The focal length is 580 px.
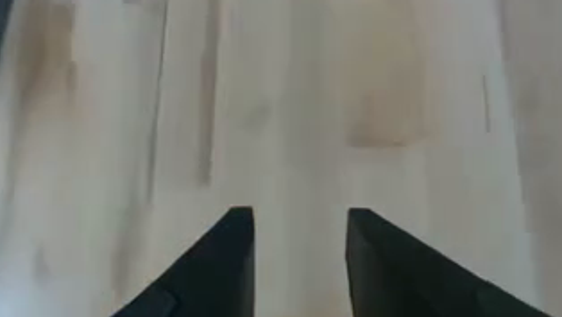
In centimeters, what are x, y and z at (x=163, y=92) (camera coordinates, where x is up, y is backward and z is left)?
(4.6, -40.0, 8.2)

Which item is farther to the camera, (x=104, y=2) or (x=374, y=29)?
(x=104, y=2)

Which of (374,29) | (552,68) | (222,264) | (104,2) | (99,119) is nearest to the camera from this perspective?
(222,264)

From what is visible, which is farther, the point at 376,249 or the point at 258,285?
the point at 258,285

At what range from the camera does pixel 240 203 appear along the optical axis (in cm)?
35.2

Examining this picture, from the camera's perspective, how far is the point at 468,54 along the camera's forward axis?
33.4 centimetres

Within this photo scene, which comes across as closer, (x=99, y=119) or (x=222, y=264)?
(x=222, y=264)

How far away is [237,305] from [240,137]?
0.971 ft

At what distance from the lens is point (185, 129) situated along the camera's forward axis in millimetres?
384

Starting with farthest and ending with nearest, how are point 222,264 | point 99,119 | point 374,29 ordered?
point 99,119
point 374,29
point 222,264

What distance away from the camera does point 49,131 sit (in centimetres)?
42.5

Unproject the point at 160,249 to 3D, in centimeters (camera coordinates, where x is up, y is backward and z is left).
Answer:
(-5.7, -36.1, 7.6)

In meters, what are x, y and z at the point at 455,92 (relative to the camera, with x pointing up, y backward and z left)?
(0.037, -0.329, -0.097)

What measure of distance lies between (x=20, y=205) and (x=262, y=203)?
0.19 metres

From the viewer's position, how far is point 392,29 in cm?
35.5

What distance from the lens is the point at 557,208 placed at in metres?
0.29

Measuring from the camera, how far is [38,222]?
1.316ft

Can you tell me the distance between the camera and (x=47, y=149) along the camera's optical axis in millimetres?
420

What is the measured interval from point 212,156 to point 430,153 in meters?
0.13

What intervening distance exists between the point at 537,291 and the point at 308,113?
156 mm

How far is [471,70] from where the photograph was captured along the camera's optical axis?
0.33m

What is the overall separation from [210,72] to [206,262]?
0.32 m

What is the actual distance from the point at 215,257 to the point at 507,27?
29.7cm
